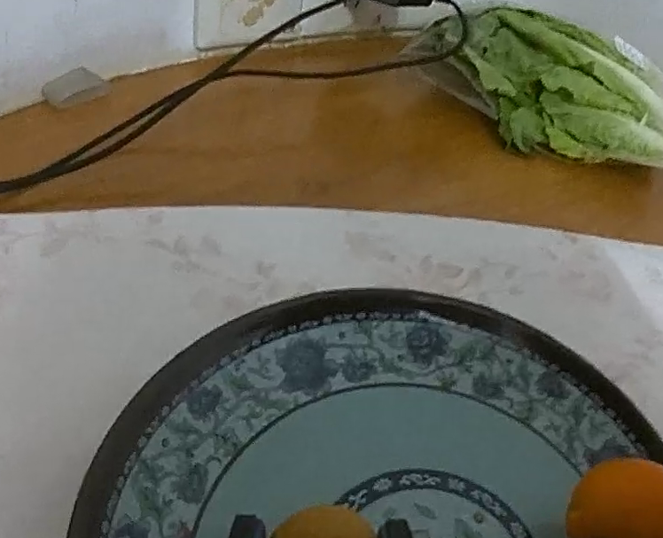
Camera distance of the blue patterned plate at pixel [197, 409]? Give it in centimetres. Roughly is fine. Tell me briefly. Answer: From the lens, the blue patterned plate at pixel [197, 409] is about 14 centimetres away.
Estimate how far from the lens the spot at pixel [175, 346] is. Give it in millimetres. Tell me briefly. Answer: In camera coordinates, the spot at pixel [175, 346] has a depth of 169 millimetres.
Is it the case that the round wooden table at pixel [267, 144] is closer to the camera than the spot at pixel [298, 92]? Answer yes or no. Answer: Yes
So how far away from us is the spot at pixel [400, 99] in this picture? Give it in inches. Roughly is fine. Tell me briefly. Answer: From the lens, the spot at pixel [400, 99] is about 14 inches away.
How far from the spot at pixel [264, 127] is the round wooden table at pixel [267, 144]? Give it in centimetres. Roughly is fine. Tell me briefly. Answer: Straight-line distance, the round wooden table at pixel [267, 144] to the spot at pixel [264, 127]: 2 centimetres.
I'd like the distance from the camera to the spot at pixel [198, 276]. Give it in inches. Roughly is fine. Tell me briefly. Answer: From the viewpoint of this photo, the spot at pixel [198, 276] is 8 inches away.
